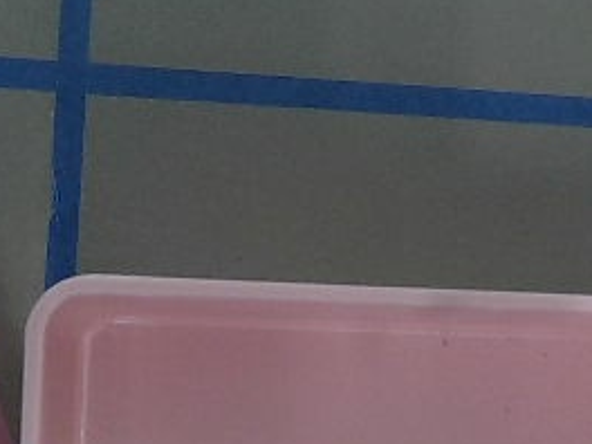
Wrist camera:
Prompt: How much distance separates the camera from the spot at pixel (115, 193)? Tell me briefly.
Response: The spot at pixel (115, 193) sits 34.1 cm from the camera.

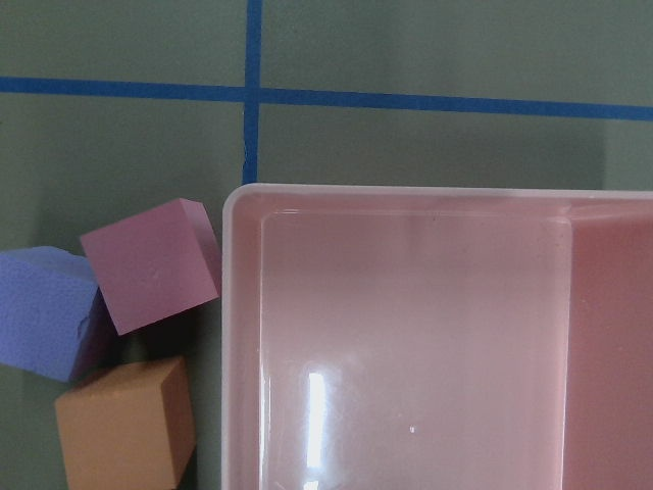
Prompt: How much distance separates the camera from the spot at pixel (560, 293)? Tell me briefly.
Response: The spot at pixel (560, 293) sits 34.1 cm from the camera.

